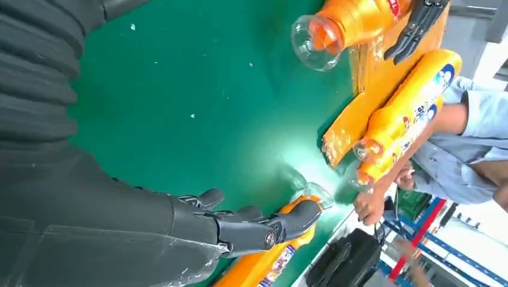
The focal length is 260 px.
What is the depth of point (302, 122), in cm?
40.0
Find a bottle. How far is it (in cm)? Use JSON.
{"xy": [411, 107], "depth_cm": 49.6}
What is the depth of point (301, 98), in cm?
37.0
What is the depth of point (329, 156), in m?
0.491
